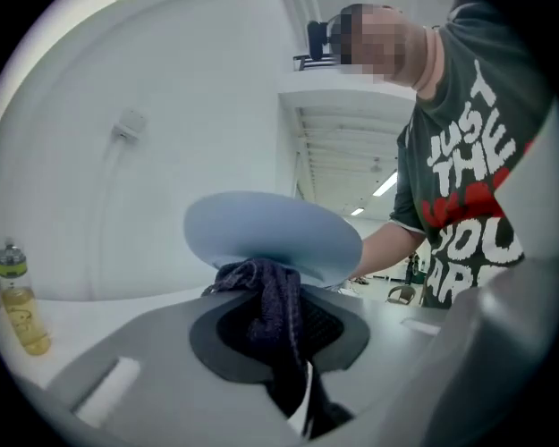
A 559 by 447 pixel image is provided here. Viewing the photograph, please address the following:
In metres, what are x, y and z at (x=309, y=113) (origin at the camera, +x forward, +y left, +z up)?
(1.512, -0.427, 1.500)

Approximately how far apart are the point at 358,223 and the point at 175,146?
5471 mm

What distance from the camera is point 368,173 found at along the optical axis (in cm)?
249.1

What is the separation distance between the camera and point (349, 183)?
122.88 inches

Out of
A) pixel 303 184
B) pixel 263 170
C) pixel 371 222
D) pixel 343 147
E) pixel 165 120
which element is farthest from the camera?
pixel 371 222

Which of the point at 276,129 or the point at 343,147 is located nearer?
the point at 276,129

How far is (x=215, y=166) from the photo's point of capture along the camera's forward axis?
58.3 centimetres

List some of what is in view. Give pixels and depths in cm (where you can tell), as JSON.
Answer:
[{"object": "dark purple cloth", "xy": [266, 301], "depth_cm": 8.9}, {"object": "bottle", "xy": [20, 301]}, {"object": "plate", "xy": [272, 235]}]

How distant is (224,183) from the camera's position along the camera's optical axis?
2.174 ft

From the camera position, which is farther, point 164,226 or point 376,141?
point 376,141

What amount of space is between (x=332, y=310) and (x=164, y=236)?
0.554 m

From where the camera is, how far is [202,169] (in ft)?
1.695

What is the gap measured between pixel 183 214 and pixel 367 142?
8.116 ft

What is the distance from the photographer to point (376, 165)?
2067 mm

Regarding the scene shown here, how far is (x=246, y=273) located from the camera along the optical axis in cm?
9.8

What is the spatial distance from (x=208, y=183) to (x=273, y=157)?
0.840 meters

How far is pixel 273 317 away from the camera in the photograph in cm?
8.4

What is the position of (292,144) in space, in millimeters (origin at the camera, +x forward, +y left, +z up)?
(1805, -203, 1168)
